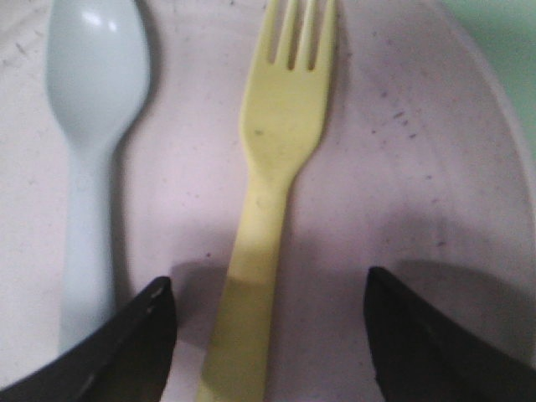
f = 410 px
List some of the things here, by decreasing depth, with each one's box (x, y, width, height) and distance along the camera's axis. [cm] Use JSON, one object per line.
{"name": "light blue spoon", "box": [46, 0, 104, 351], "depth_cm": 13.1}
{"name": "white plate", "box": [0, 0, 536, 402], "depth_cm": 12.6}
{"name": "yellow fork", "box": [196, 0, 140, 402], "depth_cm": 12.5}

